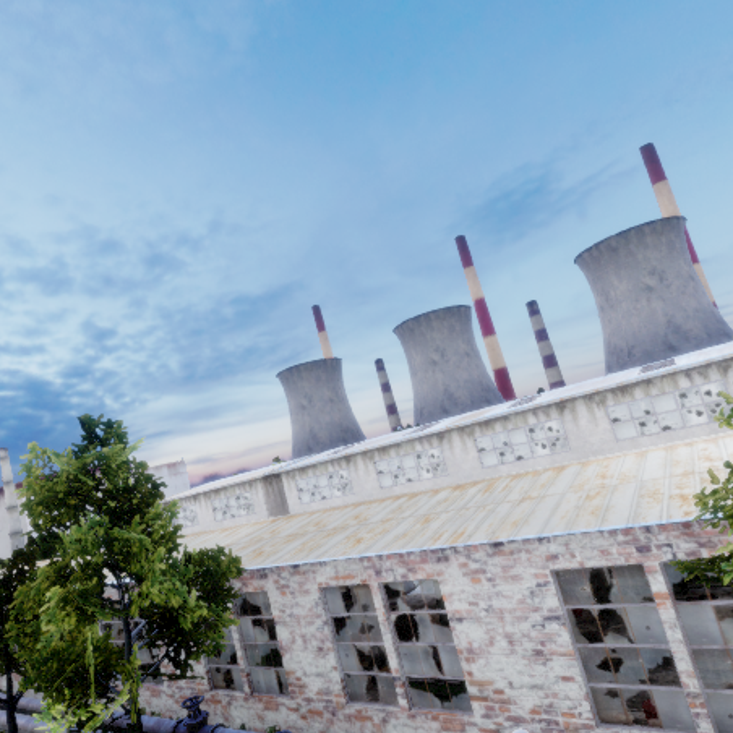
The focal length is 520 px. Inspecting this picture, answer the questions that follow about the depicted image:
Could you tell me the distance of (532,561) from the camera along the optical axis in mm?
11226

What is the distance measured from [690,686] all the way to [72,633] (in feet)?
41.8

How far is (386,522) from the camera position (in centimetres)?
1587

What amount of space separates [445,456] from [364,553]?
77.1 ft

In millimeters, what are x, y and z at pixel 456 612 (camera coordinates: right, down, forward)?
(2043, 5849, 12043)

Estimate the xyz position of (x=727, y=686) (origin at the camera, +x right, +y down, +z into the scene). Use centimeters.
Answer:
(858, 784, 1299)

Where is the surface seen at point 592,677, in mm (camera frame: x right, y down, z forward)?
(6203, 8781, 14640)

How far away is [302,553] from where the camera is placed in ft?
49.6

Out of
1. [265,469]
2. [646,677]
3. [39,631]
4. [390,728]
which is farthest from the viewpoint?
[265,469]

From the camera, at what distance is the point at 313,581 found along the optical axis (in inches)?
558

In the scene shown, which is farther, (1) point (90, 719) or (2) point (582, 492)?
(2) point (582, 492)

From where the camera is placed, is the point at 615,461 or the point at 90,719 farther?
the point at 615,461

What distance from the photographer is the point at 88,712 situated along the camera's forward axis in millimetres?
10090

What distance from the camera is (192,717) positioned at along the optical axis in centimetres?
1371

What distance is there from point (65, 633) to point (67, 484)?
3606mm

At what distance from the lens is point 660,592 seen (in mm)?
10051

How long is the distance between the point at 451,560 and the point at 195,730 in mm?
8792

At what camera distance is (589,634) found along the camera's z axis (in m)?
17.4

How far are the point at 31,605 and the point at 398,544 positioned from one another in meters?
8.68

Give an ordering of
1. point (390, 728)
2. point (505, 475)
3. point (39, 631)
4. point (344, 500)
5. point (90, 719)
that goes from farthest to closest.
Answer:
1. point (344, 500)
2. point (505, 475)
3. point (390, 728)
4. point (39, 631)
5. point (90, 719)

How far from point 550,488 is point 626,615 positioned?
777cm

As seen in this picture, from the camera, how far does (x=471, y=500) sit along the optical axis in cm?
1564

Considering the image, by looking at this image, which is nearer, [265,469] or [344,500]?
[344,500]
